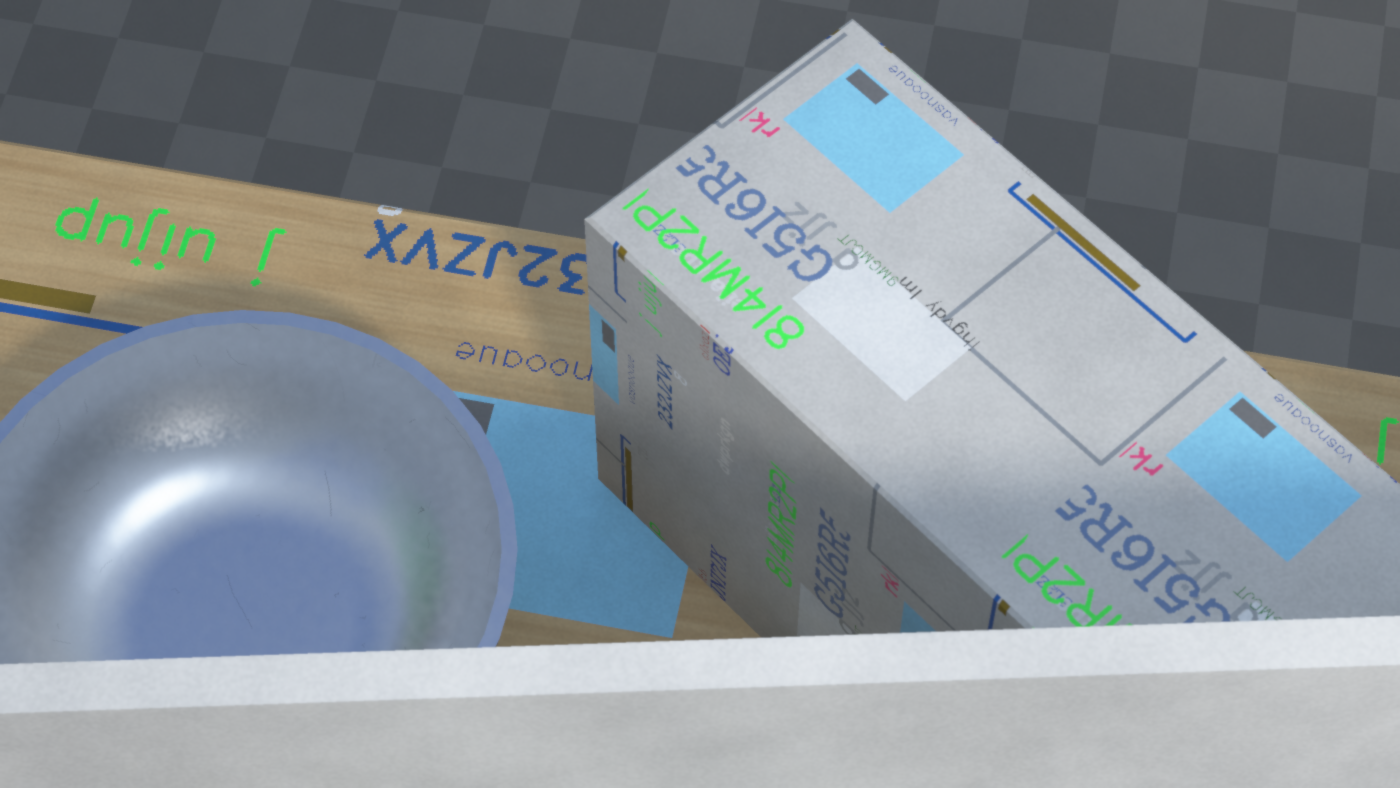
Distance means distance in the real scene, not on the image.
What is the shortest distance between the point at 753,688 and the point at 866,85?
0.567 feet

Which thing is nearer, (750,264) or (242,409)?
(750,264)

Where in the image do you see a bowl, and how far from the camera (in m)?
(248, 500), 0.624 m

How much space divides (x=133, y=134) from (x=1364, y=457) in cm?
123.8

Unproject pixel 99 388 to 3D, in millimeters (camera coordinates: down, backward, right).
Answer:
(-1, -613, -119)

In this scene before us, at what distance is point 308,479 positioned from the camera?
0.625 m

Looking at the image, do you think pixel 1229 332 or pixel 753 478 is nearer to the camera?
pixel 753 478

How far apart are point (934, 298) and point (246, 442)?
0.160m

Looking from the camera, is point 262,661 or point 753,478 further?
point 753,478

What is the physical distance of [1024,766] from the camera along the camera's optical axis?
44.7 cm

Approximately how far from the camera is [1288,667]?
0.422 m

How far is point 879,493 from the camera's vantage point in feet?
1.710

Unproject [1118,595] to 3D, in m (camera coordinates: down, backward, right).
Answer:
(0.033, -0.510, 0.069)

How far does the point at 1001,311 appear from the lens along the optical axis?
1.767ft

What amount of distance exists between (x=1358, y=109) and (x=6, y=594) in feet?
3.973

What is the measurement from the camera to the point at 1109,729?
17.22 inches

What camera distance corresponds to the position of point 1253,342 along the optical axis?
5.294 ft

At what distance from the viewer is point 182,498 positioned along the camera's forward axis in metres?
0.624
